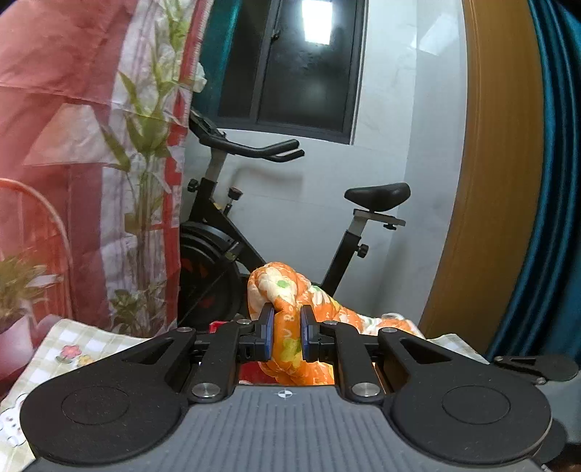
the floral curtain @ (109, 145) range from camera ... 49.6cm
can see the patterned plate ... 0
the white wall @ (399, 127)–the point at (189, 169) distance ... 98.1cm
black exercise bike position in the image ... (243, 247)
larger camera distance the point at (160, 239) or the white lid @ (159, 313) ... Not found
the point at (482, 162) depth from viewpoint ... 57.4cm
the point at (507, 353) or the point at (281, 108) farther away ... The point at (281, 108)
